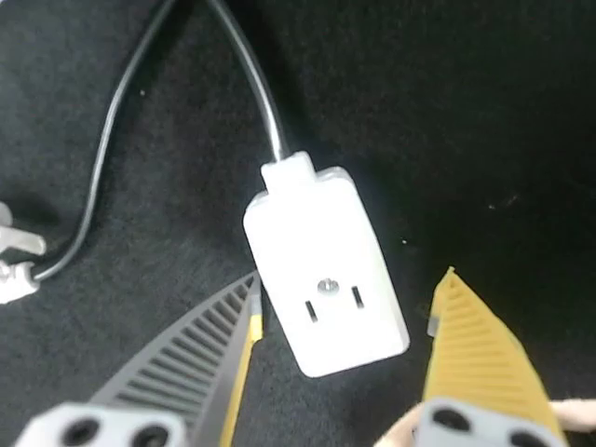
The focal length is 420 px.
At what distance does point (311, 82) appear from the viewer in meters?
0.106

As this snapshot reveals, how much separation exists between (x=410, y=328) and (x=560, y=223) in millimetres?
53

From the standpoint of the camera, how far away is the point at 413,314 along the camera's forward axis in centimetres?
13.4

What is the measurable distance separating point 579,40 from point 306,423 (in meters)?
0.144

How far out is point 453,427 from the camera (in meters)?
0.074

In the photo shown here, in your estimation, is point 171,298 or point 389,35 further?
point 171,298

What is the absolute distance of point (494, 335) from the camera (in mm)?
99

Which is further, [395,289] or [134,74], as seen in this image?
[395,289]

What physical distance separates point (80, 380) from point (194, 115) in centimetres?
10.4

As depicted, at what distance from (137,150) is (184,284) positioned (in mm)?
44

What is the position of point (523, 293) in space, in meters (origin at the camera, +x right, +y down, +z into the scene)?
(0.072, 0.023, 0.130)

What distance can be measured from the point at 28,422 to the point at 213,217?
0.114 metres

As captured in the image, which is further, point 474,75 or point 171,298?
point 171,298

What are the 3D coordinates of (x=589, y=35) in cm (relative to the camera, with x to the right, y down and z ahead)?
(7.2, -4.4, 10.0)

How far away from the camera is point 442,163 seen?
0.114 meters

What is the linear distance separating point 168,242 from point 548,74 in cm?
11.0

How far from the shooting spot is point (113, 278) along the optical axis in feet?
0.432

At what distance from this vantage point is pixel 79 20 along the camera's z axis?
0.334ft

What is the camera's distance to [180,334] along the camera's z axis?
0.096 metres

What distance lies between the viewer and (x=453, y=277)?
12.4cm

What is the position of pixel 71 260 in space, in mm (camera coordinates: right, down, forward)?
(-66, 13, 129)
